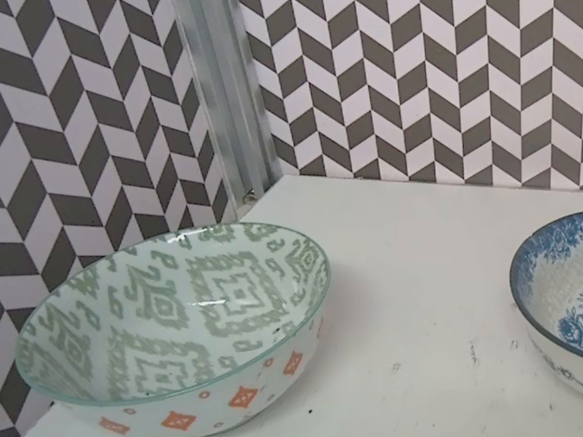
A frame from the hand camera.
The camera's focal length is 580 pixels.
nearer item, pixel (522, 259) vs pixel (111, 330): Pixel (522, 259).
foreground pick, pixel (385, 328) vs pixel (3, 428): Pixel (385, 328).
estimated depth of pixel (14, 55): 42 centimetres.
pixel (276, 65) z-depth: 57 centimetres.
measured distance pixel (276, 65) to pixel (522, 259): 33 centimetres.
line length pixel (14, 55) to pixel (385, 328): 27 centimetres.
